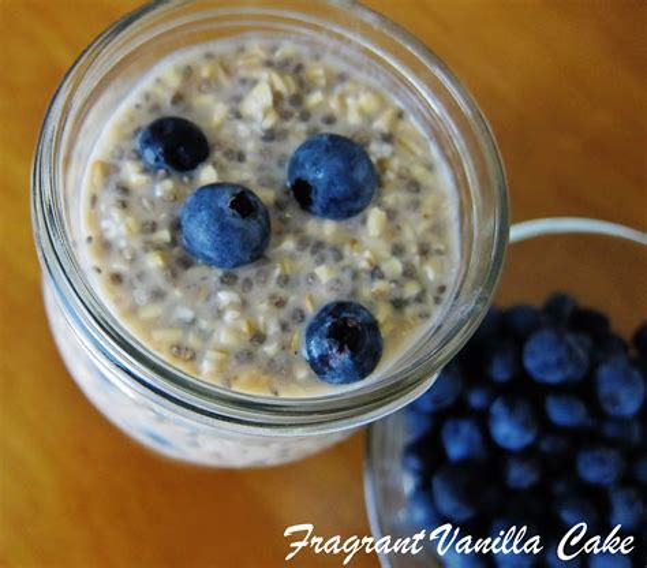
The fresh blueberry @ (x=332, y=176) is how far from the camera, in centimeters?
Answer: about 25.6 cm
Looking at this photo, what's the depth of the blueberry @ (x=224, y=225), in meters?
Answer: about 0.246 m
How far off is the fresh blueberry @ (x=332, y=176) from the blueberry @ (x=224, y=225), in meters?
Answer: about 0.023 m
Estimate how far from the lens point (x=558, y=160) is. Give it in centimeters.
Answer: about 33.8 cm
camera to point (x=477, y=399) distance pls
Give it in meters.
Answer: about 0.297 m
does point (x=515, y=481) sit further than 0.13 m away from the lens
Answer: yes
